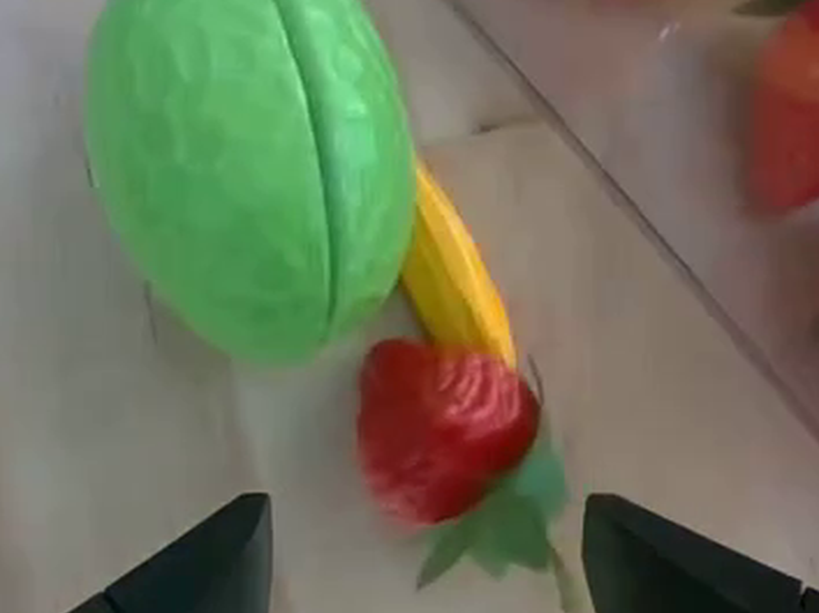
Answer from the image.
Along the tool axis, the lime green fruit at pixel (255, 163) sits beyond the tool tip by 0.4 inches.
The axial distance from the jaws to the small red strawberry at pixel (445, 429) is 0.3 inches.
Aiming the tool tip at the lime green fruit at pixel (255, 163) without moving forward requires 1.0 inches left and 2.0 inches up.
